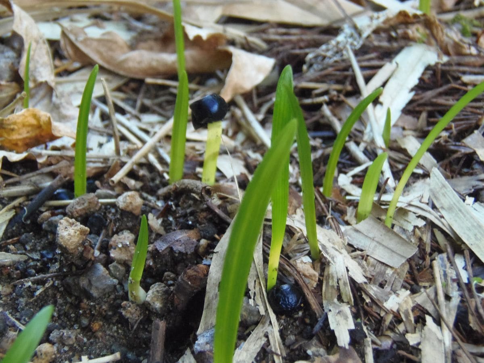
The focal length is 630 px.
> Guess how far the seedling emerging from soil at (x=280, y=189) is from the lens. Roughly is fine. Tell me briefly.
Measured from the camera, the seedling emerging from soil at (x=280, y=189) is 11 cm away.
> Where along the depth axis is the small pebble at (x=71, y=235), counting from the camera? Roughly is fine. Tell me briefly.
The small pebble at (x=71, y=235) lies at roughly 12 cm from the camera.
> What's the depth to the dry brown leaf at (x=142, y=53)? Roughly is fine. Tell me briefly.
The dry brown leaf at (x=142, y=53) sits 17 cm from the camera.
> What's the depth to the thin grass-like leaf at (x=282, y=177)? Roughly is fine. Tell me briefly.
Looking through the camera, the thin grass-like leaf at (x=282, y=177) is about 11 cm away.
